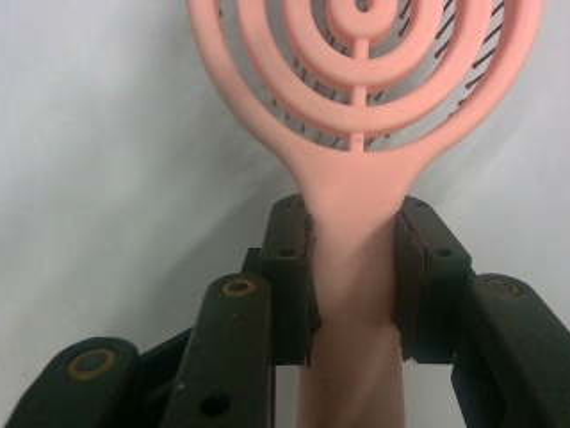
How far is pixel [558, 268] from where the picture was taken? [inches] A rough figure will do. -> 5
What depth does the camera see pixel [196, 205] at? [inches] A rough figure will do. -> 5
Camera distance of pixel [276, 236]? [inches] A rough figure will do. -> 3
